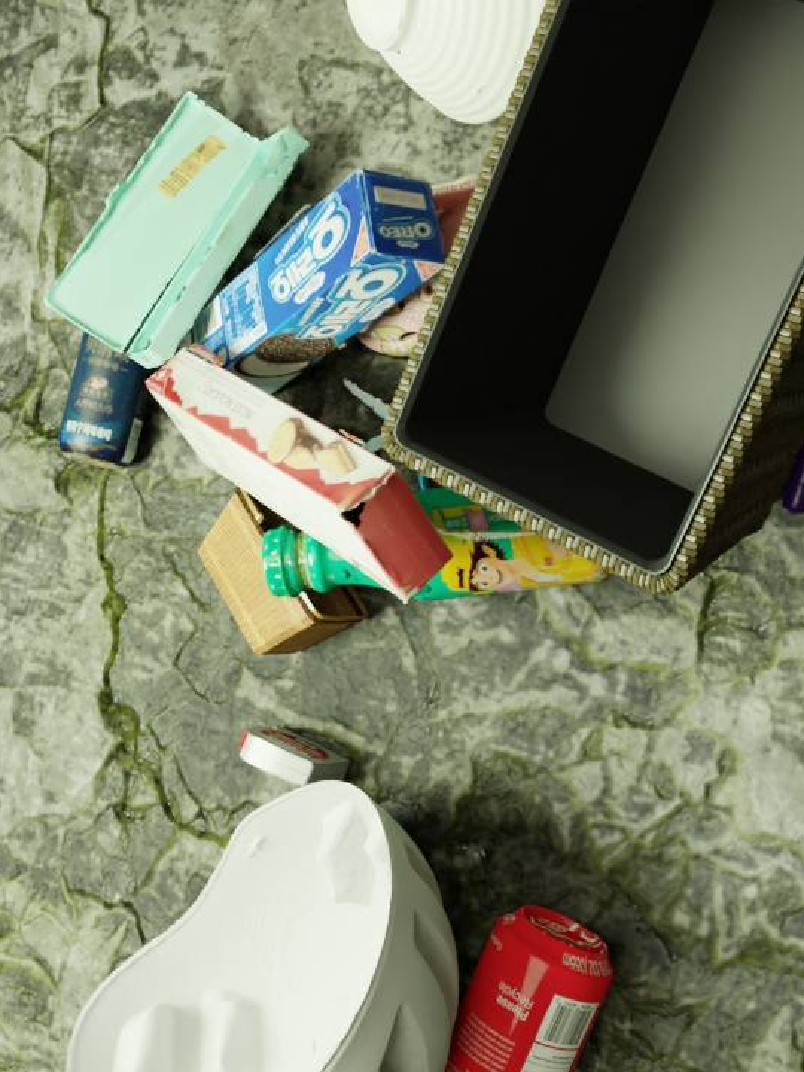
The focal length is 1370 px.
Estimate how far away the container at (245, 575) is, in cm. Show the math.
Opposite edges: (229, 498), (366, 618)
Real size ≈ 12.2 cm
Size in pixels = √((366 - 229)² + (618 - 498)²) = 182 px
Depth = focal length · real size / size in pixels = 1370 · 12.2 / 182 = 91.8 cm
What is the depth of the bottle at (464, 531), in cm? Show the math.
Opposite edges: (262, 572), (605, 572)
Real size ≈ 20.9 cm
Size in pixels = 605 - 262 = 343 px
Depth = focal length · real size / size in pixels = 1370 · 20.9 / 343 = 83.5 cm
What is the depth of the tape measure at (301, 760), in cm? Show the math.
Opposite edges: (242, 735), (344, 779)
Real size ≈ 7.2 cm
Size in pixels = √((344 - 242)² + (779 - 735)²) = 111 px
Depth = focal length · real size / size in pixels = 1370 · 7.2 / 111 = 88.9 cm
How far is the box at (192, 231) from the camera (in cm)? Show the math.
Opposite edges: (291, 127), (138, 363)
Real size ≈ 19.4 cm
Size in pixels = √((291 - 138)² + (363 - 127)²) = 281 px
Depth = focal length · real size / size in pixels = 1370 · 19.4 / 281 = 94.6 cm
